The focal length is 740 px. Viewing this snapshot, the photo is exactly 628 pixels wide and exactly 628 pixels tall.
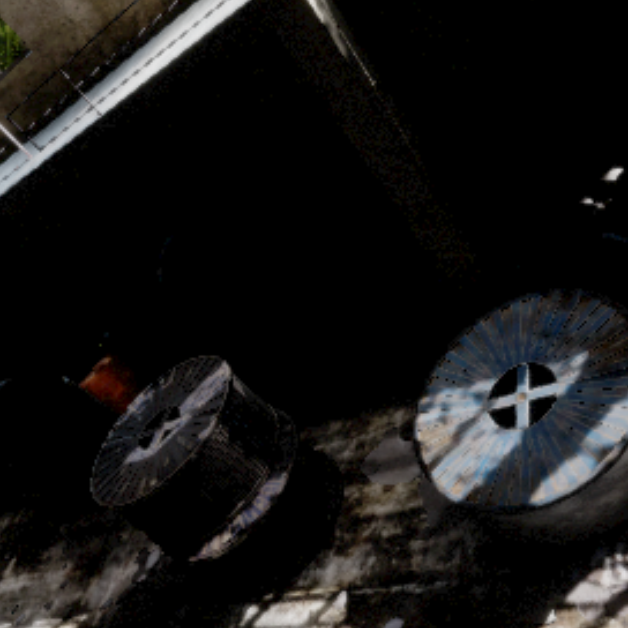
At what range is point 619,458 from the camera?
17.3ft

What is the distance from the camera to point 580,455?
5.41 meters

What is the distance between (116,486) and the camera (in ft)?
25.6

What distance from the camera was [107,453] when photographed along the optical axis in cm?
854

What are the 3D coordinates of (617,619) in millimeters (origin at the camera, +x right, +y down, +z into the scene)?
(2301, 2328, 5236)

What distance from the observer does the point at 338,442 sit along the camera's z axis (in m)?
8.98

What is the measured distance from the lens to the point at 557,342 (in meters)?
6.20

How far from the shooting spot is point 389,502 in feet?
25.2

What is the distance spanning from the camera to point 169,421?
8515mm

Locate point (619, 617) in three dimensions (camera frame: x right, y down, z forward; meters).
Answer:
(2.32, 2.31, 5.24)

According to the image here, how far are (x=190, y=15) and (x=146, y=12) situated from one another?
3.77ft

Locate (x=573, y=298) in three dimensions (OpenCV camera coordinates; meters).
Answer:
(2.20, -0.07, 6.34)

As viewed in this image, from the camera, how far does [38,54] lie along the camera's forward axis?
40.8 ft
